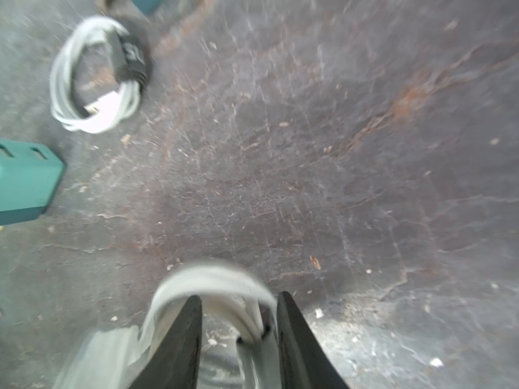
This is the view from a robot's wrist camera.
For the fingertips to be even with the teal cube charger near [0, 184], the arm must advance 2 in.
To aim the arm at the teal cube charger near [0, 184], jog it 5 in left and 1 in up.
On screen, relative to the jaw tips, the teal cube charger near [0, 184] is higher.
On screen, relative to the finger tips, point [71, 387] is lower.
